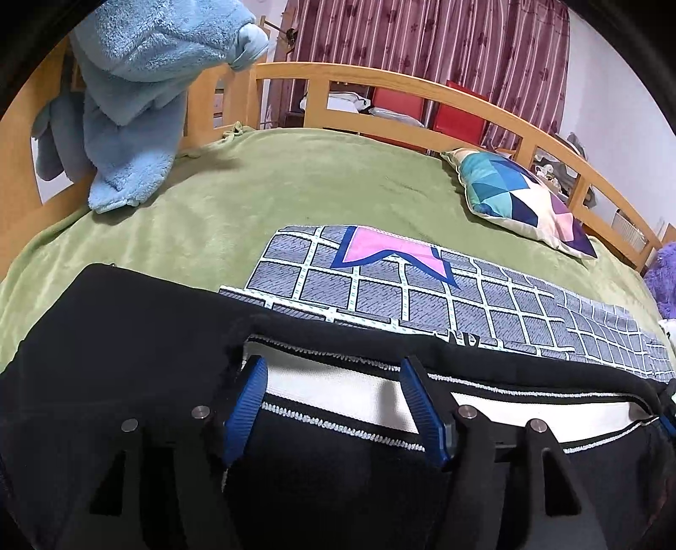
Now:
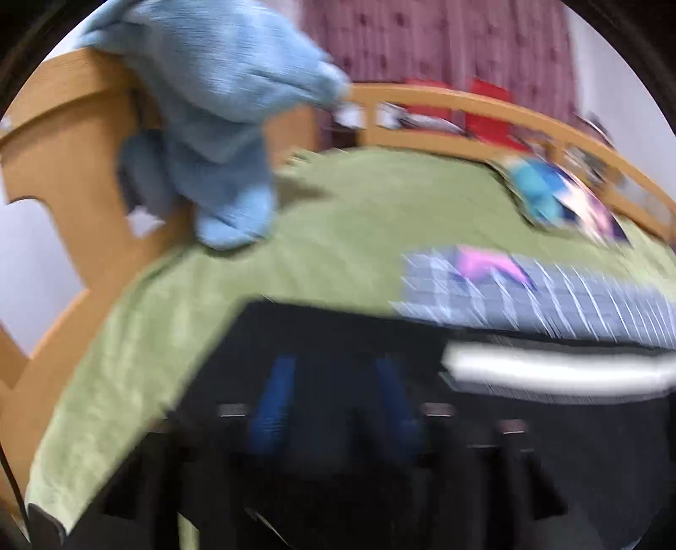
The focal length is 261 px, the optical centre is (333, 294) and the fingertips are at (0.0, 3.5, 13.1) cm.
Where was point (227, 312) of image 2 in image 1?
[76, 275]
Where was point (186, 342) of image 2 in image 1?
[42, 303]
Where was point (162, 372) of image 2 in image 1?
[18, 332]
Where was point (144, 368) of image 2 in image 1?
[8, 326]
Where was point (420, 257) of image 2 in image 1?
[300, 234]
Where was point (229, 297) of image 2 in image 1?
[88, 261]
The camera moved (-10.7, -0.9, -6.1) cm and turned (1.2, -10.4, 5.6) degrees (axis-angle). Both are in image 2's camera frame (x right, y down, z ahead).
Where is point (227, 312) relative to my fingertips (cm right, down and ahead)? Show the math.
Same point in image 1: (76, 275)
Lens distortion: too large to triangulate
Depth ≈ 27.1 cm
Right of the camera ≈ -11.8 cm
Down from the camera ≈ 1.9 cm
Offset = (right, down, depth) - fingertips = (-11.8, 1.9, 27.1) - (0.0, 3.5, 13.1) = (-11.8, -1.6, 14.0) cm
Would closing now pinch that exact spot? no
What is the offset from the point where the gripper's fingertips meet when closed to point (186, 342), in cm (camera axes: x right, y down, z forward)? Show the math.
Same point in image 1: (42, 303)
Lens distortion: too large to triangulate
Depth ≈ 23.7 cm
Right of the camera ≈ -15.4 cm
Down from the camera ≈ 5.0 cm
Offset = (right, down, depth) - fingertips = (-15.4, 5.0, 23.7) - (0.0, 3.5, 13.1) = (-15.4, 1.5, 10.6) cm
Would closing now pinch that exact spot? no
